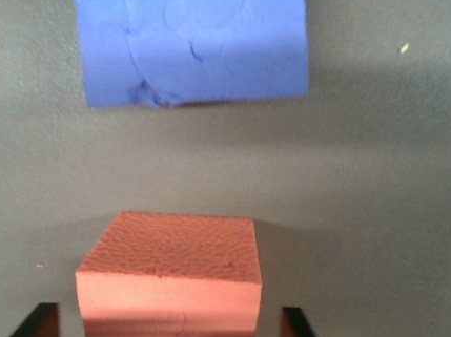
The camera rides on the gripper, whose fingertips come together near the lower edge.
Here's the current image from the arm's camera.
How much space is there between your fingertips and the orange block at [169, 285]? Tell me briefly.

4.7 cm, roughly.

